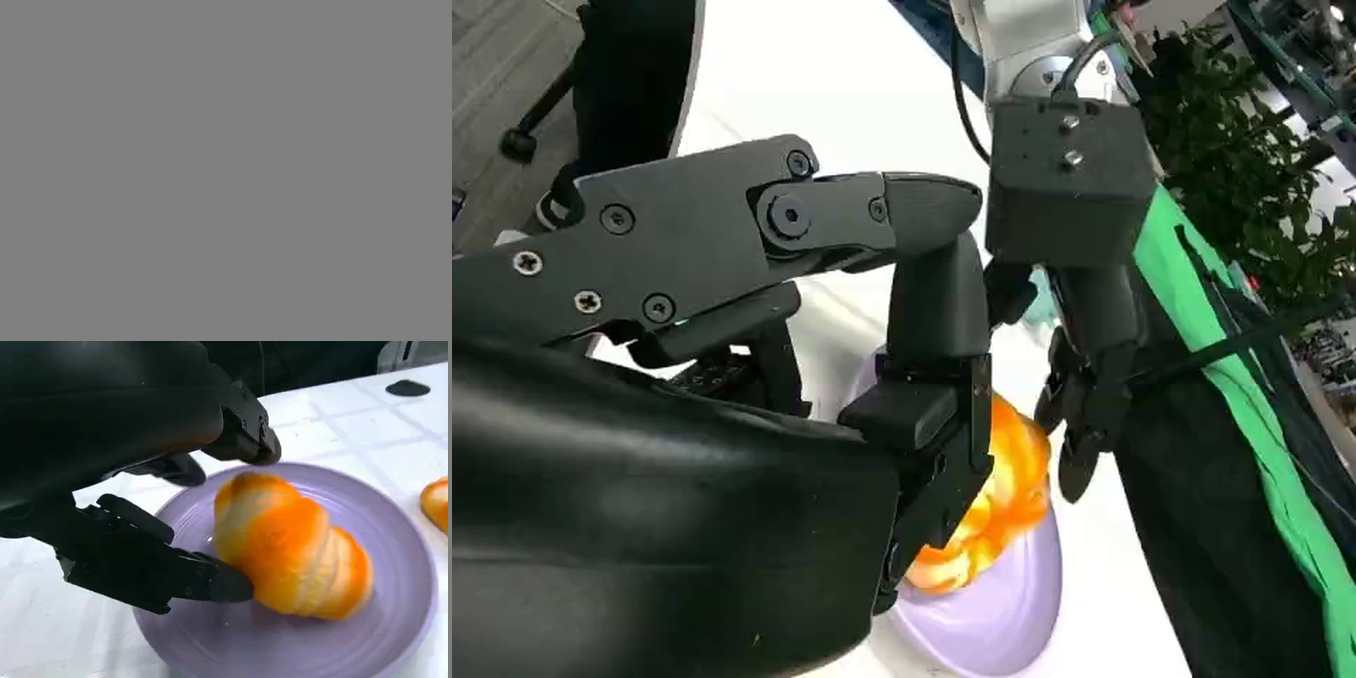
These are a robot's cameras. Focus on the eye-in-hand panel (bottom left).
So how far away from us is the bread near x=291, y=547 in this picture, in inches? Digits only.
5.1
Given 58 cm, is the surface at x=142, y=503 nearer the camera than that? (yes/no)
Yes
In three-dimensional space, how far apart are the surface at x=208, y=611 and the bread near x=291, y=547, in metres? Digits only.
0.082
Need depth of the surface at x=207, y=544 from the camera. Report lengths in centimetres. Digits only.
22.6
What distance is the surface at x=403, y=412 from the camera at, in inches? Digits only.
14.1
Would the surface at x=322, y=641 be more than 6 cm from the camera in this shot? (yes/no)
Yes
